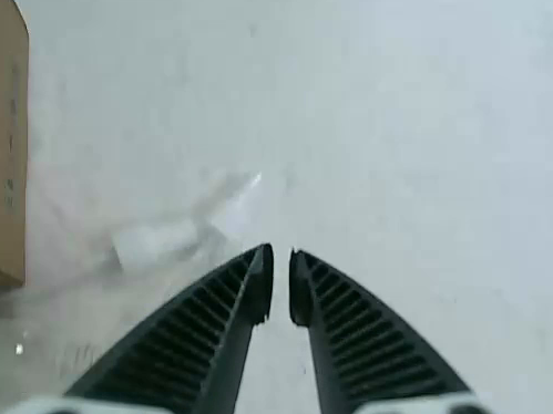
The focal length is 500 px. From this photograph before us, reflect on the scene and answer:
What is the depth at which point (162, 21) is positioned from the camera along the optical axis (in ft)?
1.086

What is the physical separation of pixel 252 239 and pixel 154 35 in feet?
0.497

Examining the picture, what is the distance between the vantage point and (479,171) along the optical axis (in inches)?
12.29

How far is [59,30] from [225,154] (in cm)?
13.3

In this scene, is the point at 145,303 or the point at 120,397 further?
the point at 145,303

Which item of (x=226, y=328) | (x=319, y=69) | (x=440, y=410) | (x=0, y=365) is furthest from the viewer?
(x=319, y=69)

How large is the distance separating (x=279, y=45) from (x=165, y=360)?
275 millimetres

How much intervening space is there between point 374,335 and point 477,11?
34.6 centimetres

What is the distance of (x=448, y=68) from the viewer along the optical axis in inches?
13.51

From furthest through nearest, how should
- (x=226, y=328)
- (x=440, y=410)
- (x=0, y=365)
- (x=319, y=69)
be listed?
1. (x=319, y=69)
2. (x=0, y=365)
3. (x=226, y=328)
4. (x=440, y=410)

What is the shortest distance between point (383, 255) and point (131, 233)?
0.139m

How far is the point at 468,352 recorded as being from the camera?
0.267 meters

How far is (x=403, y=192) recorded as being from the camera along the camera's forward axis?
30.0cm

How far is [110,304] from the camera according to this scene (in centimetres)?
25.6

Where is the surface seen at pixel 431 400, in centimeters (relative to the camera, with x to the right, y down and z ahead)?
(2.5, 3.1, 8.0)

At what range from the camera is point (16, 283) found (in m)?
0.249

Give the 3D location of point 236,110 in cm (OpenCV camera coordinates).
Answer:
(-2.5, -6.0, 30.8)

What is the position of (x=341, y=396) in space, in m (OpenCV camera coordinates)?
(0.011, 0.033, 0.088)

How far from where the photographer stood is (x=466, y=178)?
309 mm

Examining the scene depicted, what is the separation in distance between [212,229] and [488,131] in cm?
19.3

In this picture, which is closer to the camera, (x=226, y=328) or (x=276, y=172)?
(x=226, y=328)

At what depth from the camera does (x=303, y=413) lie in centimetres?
24.6

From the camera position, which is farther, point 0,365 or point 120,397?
point 0,365
